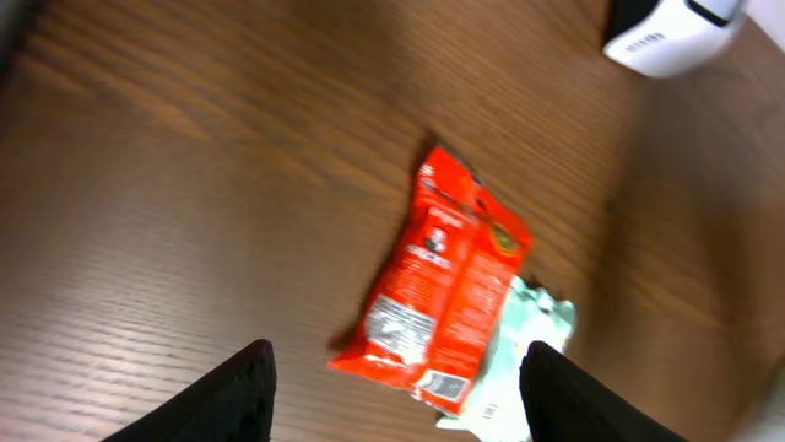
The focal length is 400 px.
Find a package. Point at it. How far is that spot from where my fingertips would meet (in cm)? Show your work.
Where the fingertips would meet: pixel (391, 362), depth ≈ 9.5 cm
Package: pixel (415, 349), depth ≈ 26.0 cm
Forward = object depth - fingertip depth = 26.0 - 9.5 = 16.5 cm
Right of the fingertips ≈ 1.4 cm
Down from the fingertips ≈ 4.9 cm
Distance = sqrt(forward^2 + right^2 + down^2) = sqrt(16.5^2 + 1.4^2 + 4.9^2) = 17.3 cm
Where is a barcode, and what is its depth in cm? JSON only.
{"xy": [443, 384], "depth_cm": 27.9}
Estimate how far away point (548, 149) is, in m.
0.34
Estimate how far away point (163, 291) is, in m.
0.23
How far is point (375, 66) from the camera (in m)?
0.28
